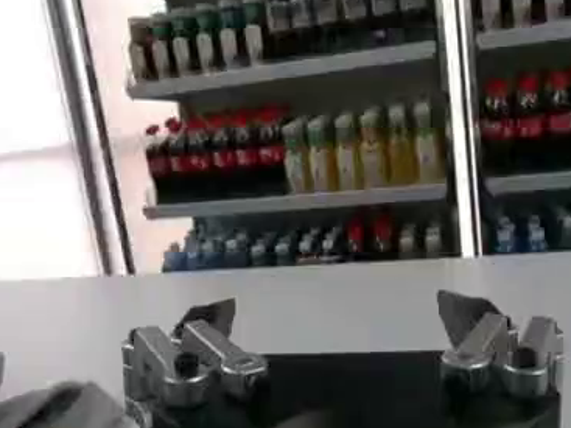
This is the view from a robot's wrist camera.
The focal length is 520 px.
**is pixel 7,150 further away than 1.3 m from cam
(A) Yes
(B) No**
A

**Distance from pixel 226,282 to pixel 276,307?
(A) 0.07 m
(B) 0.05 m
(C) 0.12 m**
C

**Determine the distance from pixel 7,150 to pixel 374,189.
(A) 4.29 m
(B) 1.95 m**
B

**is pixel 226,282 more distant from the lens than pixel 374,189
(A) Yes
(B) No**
B

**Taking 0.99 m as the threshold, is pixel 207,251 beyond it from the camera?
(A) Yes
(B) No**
A

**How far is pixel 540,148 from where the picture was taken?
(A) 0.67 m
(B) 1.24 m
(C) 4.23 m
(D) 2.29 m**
B

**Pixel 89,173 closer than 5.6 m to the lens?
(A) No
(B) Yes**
B

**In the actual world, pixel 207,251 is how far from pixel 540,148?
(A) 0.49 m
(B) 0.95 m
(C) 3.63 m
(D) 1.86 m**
B

